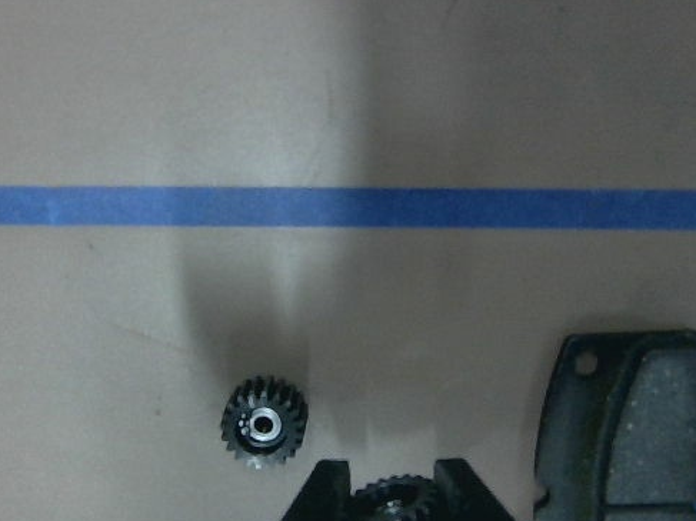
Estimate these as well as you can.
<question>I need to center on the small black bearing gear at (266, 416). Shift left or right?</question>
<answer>Left</answer>
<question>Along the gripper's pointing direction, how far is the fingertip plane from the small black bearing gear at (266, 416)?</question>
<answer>1.3 cm</answer>
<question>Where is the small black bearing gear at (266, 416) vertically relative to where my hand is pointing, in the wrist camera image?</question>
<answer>Up by 1.5 cm</answer>
